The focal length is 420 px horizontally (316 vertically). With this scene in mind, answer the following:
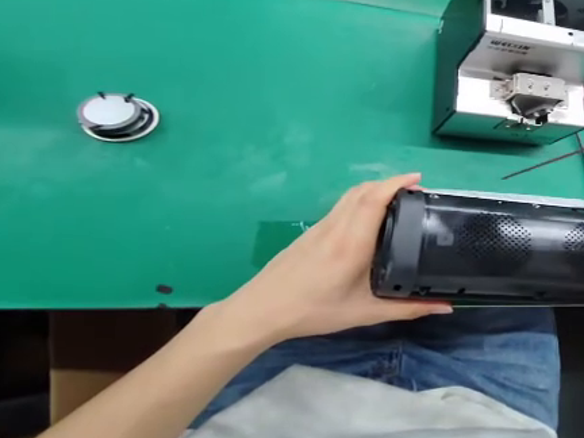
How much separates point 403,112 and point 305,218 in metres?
0.161

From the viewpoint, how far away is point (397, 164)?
15.16 inches

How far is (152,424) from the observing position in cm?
34.4

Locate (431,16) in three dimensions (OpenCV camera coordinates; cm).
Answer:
(13.9, -29.4, 40.8)

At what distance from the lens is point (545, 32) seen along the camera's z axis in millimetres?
245

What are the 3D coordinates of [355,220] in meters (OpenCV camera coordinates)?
(0.042, 0.002, 0.306)

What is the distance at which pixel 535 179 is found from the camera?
1.239ft

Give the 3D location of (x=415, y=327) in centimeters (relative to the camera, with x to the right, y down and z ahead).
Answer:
(13.7, 16.1, 50.8)

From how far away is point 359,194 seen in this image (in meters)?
0.314

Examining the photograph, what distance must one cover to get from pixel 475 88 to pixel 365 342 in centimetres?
37.1

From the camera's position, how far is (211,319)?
13.41 inches

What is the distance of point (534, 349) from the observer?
494mm

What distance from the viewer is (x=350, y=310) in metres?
0.314

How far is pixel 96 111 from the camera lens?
385 millimetres
